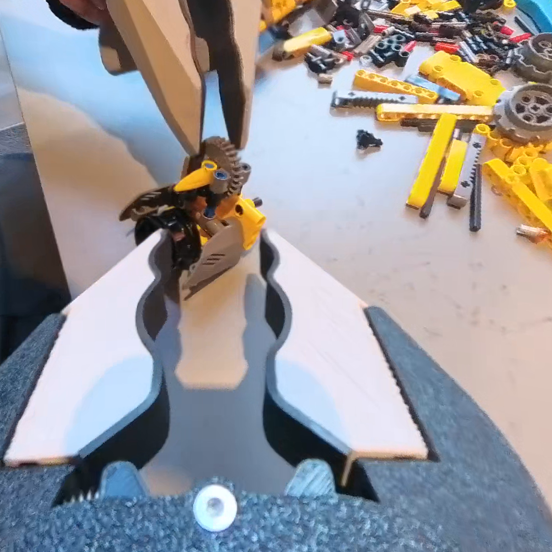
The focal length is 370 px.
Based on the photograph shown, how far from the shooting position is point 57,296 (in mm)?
285

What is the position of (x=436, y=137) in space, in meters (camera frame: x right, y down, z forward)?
(0.094, -0.083, 0.240)

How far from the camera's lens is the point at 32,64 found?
260 millimetres

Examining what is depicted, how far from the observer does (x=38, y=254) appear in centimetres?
29.4

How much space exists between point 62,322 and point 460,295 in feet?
0.63

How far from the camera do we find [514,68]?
284 mm

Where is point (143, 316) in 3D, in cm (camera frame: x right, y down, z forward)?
(-3.4, 1.0, 8.9)

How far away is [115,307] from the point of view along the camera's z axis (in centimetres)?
9.0

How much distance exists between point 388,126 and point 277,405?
232 millimetres

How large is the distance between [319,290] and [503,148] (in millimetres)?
201

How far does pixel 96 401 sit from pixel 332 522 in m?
0.04

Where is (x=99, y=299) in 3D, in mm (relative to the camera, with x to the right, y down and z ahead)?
(-47, 6, 92)

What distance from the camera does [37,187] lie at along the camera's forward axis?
0.33 m

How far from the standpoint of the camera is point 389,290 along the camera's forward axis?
0.674 ft

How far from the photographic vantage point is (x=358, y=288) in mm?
204

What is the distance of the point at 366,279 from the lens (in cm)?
20.7

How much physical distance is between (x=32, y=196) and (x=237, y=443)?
0.996ft

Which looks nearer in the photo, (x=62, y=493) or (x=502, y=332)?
(x=62, y=493)

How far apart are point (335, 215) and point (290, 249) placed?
0.350 feet
